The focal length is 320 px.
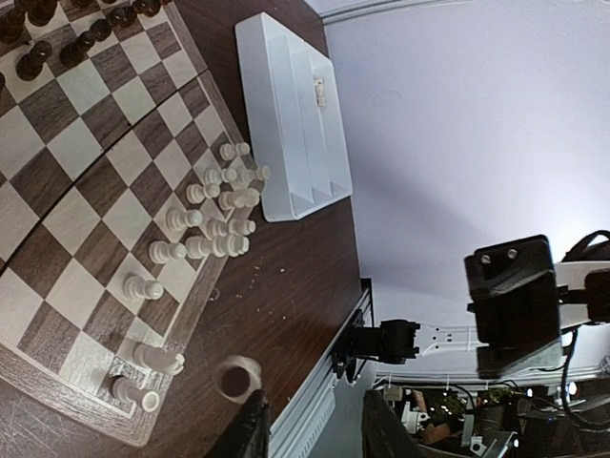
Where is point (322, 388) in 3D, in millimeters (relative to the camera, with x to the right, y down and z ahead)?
(15, 261, 518)

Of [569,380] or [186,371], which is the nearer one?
[186,371]

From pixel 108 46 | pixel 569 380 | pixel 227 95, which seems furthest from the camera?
pixel 569 380

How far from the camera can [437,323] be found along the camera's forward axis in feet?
2.633

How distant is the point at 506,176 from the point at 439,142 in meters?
0.181

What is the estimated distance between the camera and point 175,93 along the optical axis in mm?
226

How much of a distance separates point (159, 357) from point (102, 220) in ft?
0.299

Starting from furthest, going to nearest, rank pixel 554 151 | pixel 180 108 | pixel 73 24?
pixel 554 151 > pixel 180 108 > pixel 73 24

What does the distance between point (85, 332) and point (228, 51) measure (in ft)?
1.099

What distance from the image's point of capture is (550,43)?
53.3 centimetres

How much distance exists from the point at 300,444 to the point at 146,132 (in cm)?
46.3

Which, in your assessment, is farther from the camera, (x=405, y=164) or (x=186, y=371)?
(x=405, y=164)

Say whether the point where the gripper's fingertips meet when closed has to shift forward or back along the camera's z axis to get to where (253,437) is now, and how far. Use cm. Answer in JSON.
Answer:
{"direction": "back", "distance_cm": 2.5}

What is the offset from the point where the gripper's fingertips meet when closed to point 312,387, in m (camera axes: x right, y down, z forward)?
(-0.004, 0.189, 0.391)

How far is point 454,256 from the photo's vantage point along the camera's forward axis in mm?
750

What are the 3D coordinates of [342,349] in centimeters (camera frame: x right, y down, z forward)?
(5.6, 21.7, 60.3)

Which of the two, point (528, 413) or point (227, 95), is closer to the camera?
point (227, 95)

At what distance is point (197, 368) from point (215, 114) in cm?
23.5

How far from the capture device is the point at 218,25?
0.311 m

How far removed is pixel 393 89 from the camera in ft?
2.348

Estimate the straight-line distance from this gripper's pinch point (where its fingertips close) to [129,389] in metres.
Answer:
0.139

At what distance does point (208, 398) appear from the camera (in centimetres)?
27.2

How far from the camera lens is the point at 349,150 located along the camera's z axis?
79.2cm

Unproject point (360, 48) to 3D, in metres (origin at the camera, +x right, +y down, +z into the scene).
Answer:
(0.119, -0.487, 0.719)

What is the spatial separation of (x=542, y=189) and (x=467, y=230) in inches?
8.65

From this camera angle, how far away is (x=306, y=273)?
19.62 inches

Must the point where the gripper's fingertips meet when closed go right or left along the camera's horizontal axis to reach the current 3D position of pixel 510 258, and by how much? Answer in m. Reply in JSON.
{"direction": "right", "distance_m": 0.139}
